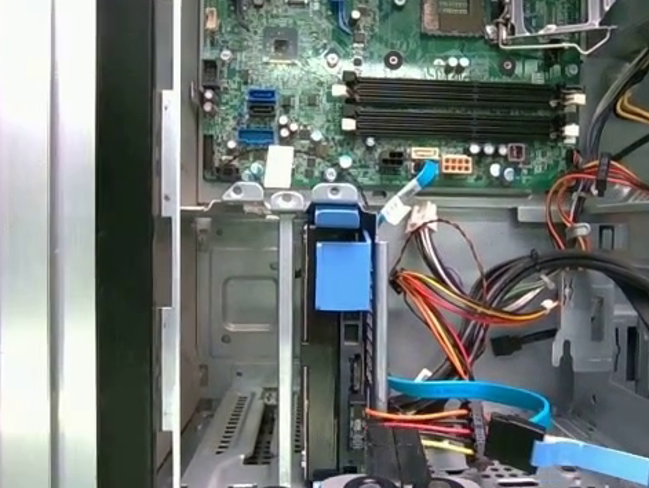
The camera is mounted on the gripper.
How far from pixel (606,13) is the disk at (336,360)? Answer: Close to 10.9 inches.
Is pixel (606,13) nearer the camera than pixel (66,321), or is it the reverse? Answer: Pixel (66,321) is closer to the camera.
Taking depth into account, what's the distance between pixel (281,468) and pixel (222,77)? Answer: It comes to 9.3 inches.
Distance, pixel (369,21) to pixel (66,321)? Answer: It's about 10.1 inches.
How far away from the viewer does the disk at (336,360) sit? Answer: 8.4 inches from the camera.
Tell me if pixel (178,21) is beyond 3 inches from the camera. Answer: Yes
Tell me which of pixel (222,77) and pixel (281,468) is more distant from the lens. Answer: Pixel (222,77) is further.
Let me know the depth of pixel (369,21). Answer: The camera is 13.5 inches from pixel (369,21).
